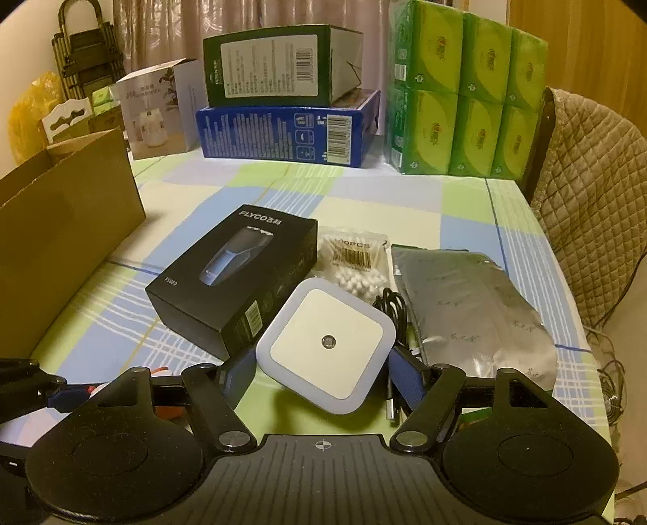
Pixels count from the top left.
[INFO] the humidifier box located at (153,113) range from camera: 44.0 centimetres
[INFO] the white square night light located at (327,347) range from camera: 12.7 centimetres
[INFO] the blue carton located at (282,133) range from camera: 41.6 centimetres
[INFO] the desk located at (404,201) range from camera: 36.0 centimetres
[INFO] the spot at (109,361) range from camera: 19.5 centimetres
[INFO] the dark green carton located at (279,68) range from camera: 34.6 centimetres
